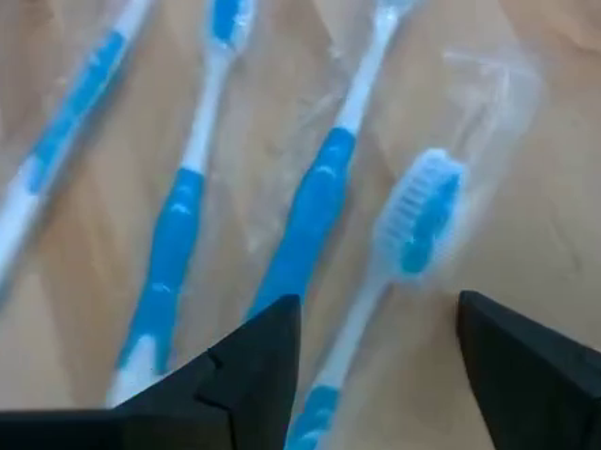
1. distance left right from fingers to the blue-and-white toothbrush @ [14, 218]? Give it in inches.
left 4.8 in
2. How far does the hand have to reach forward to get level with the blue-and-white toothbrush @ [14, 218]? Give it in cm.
4.4 cm
